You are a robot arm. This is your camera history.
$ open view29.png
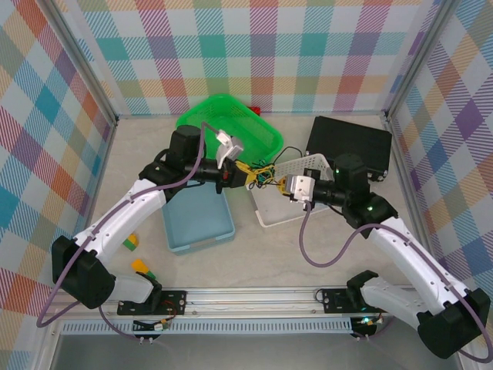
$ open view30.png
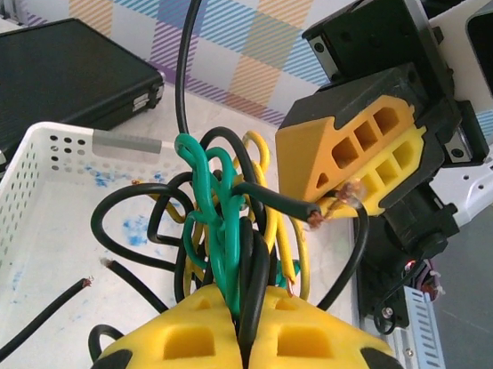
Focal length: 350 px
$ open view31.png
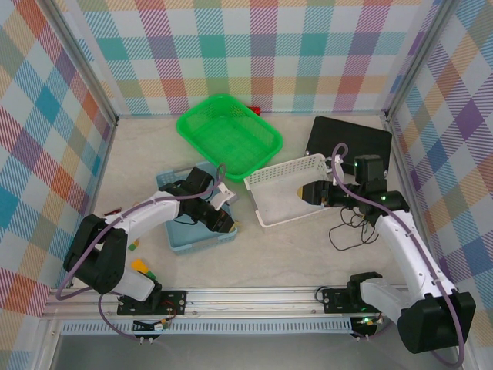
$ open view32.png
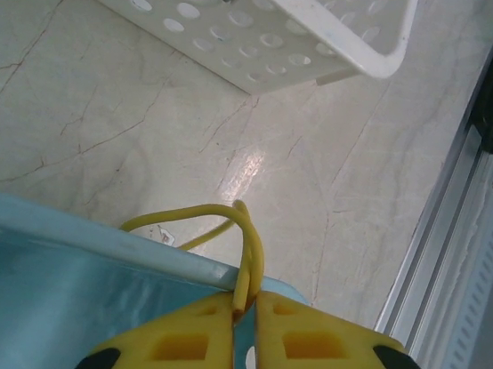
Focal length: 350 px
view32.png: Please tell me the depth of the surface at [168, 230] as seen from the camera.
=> 16.3 centimeters
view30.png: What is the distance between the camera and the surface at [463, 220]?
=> 40.7 centimeters
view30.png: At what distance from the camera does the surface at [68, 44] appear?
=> 53.3 centimeters
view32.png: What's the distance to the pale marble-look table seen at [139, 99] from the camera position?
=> 15.6 centimeters
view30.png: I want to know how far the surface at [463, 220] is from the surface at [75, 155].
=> 46.7 centimeters
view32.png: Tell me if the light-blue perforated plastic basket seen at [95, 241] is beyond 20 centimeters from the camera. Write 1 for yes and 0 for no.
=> 0
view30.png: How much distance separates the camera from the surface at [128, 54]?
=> 56.7 centimeters
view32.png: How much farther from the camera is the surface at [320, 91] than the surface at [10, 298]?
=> 9.3 centimeters
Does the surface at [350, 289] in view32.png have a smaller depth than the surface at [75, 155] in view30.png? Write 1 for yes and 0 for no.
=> 1
